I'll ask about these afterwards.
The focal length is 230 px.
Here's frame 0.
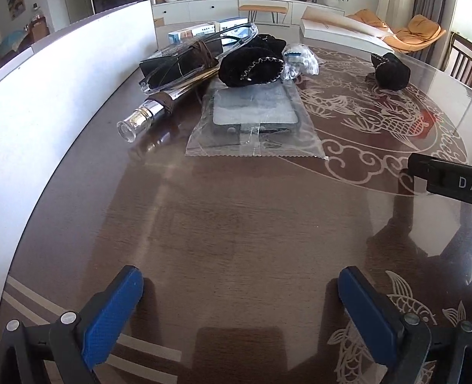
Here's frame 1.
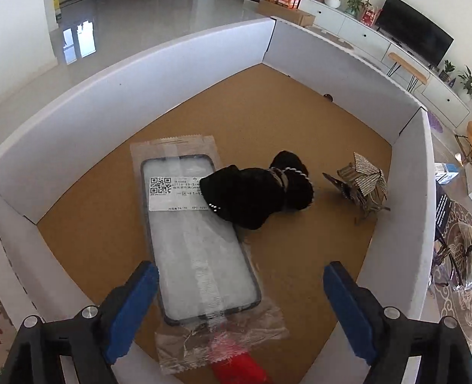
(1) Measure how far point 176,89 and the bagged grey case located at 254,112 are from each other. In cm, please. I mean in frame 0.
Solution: Measured point to point, point 176,89 and the bagged grey case located at 254,112 are 7.6 cm apart.
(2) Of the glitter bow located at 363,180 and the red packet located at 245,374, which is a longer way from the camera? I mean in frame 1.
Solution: Of the glitter bow located at 363,180 and the red packet located at 245,374, the one farther from the camera is the glitter bow.
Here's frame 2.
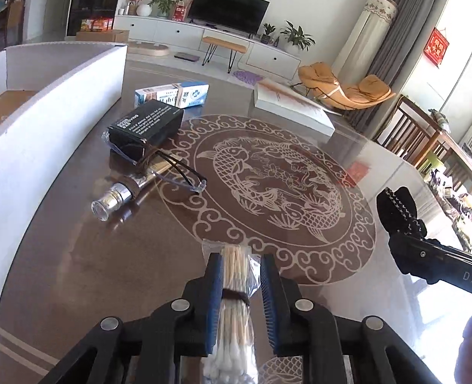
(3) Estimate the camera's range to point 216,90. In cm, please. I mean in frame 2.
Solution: The z-distance from the camera to point 216,90 is 51.3 cm.
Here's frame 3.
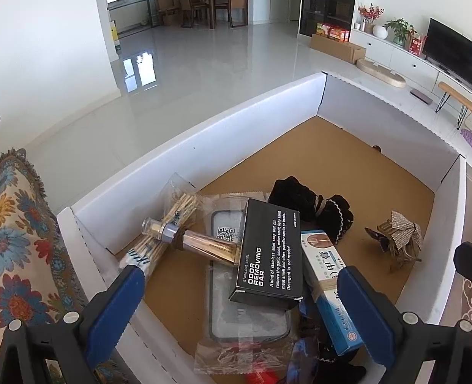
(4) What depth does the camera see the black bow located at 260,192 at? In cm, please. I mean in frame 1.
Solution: In camera coordinates, the black bow located at 260,192 has a depth of 18.4 cm.
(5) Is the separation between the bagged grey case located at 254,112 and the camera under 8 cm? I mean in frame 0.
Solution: no
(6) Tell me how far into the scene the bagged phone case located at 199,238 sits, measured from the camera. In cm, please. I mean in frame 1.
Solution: The bagged phone case located at 199,238 lies at roughly 17.7 cm from the camera.
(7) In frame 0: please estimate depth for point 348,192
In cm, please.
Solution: Relative to the camera, point 348,192 sits at a depth of 14.9 cm.
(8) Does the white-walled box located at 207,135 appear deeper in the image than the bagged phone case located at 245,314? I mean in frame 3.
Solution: yes
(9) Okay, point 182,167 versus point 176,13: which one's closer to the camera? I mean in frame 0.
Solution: Of point 182,167 and point 176,13, the one in front from the camera's view is point 182,167.
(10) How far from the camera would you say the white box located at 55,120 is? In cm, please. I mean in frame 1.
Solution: Measured from the camera, the white box located at 55,120 is 15.2 cm away.
